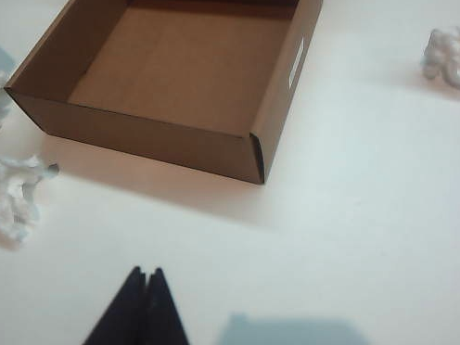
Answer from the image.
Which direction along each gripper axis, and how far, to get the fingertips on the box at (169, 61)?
1.5 cm to the left, 7.4 cm down, 29.6 cm forward
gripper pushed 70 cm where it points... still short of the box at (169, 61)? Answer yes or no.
No
